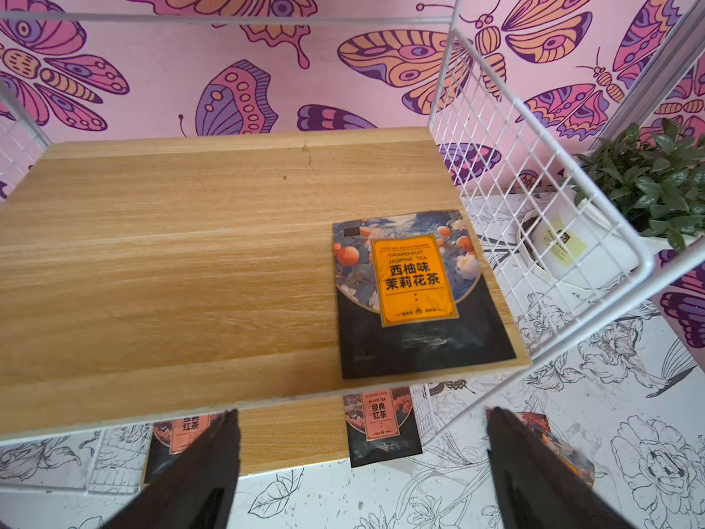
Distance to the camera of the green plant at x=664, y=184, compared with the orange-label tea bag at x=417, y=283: farther.
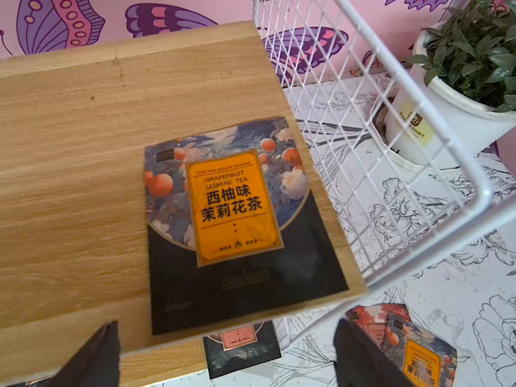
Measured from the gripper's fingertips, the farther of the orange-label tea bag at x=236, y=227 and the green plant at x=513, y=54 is the green plant.
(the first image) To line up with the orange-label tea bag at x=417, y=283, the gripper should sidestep right.
